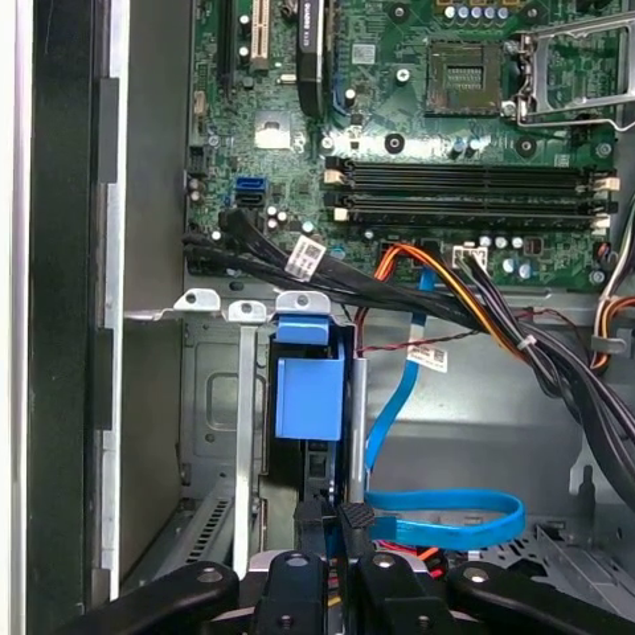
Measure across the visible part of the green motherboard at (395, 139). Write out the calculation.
Real size ≈ 24.4 cm
Edges: (189, 133), (612, 146)
Size in the image = sqrt((612 - 189)^2 + (146 - 133)^2) = 423 px
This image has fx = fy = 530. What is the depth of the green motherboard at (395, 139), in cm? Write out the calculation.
Depth = focal length * real size / size in the image = 530 * 24.4 / 423 = 30.6 cm
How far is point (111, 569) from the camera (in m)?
0.166
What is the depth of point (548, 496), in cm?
32.5
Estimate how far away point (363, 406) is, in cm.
18.2
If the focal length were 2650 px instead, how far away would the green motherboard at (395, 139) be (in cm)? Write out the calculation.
Depth = focal length * real size / size in the image = 2650 * 24.4 / 423 = 152.9 cm
